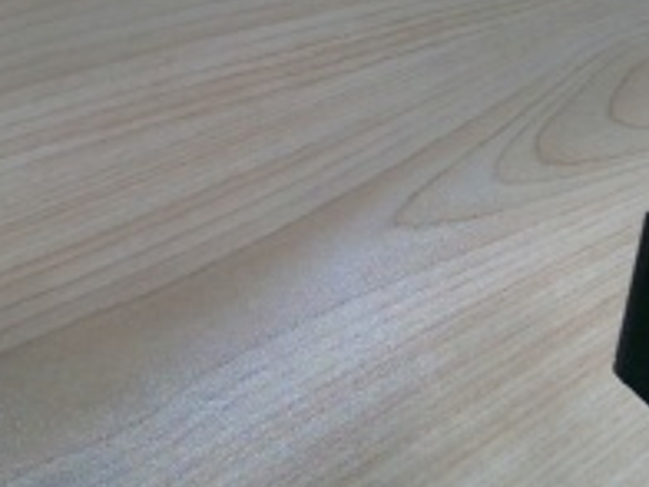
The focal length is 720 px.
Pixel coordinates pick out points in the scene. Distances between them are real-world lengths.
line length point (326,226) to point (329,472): 6.5 centimetres
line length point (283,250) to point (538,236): 7.1 centimetres
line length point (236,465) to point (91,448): 2.9 centimetres
